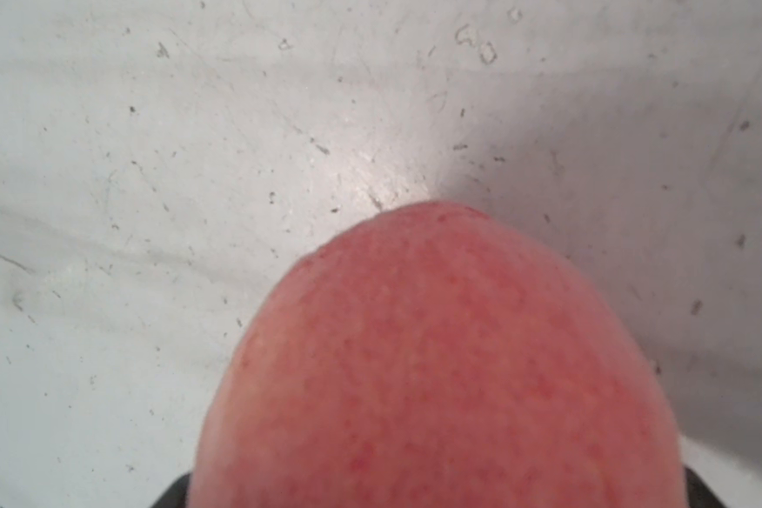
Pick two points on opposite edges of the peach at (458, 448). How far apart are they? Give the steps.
Physical size ≈ 6.0 cm
Endpoints: (198, 448), (678, 448)
Apparent size = 678 - 198 = 480 px
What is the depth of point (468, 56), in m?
0.11
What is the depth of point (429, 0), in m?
0.11
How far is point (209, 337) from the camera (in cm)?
15.7
